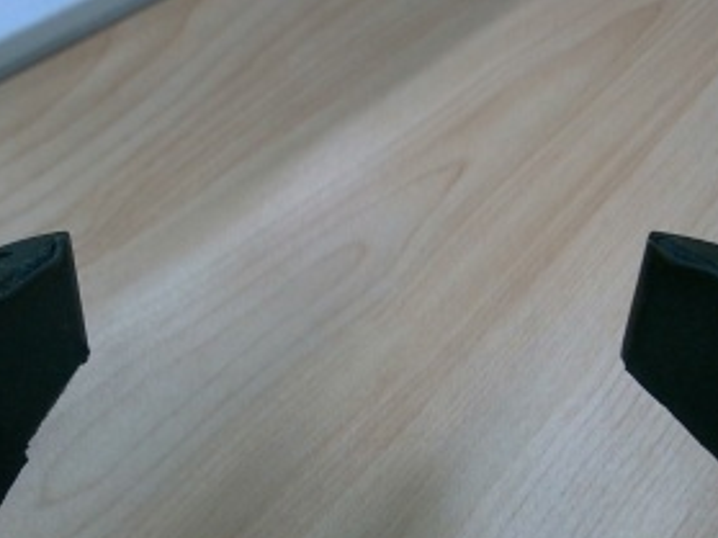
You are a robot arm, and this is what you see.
(1) How far away from the viewer does point column 407, row 312 sit?
Solution: 15.8 cm
(2) Which object, point column 546, row 117 or point column 181, row 317, has more distance to the camera?
Solution: point column 546, row 117
(3) ok so point column 477, row 534 and point column 119, row 166, which one is further away from the camera in this shot
Solution: point column 119, row 166
(4) From the camera, how far is point column 109, row 377?
Solution: 13.7 cm
